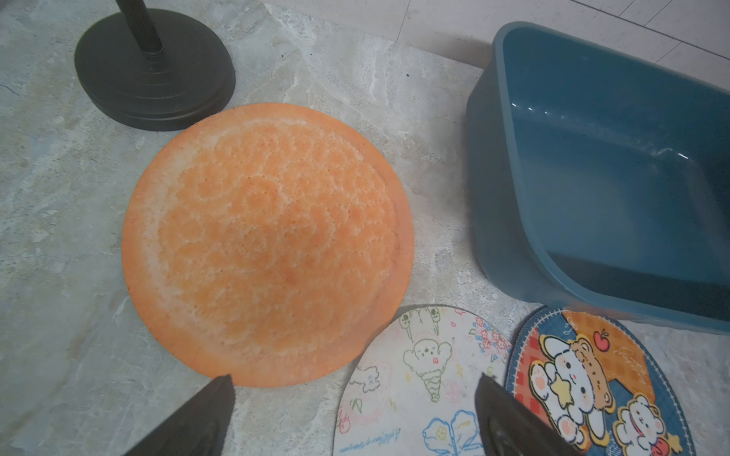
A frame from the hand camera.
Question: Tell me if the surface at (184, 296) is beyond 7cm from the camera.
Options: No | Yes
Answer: Yes

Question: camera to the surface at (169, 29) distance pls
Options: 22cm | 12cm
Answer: 22cm

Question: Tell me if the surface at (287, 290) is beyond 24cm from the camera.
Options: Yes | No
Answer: No

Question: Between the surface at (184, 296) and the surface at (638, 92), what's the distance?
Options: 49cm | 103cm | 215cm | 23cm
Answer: 49cm

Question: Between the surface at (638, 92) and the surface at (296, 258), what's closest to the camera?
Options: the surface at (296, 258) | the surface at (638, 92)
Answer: the surface at (296, 258)

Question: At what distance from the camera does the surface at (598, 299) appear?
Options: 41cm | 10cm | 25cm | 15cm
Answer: 15cm

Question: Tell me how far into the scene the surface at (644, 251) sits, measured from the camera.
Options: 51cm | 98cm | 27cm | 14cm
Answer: 27cm

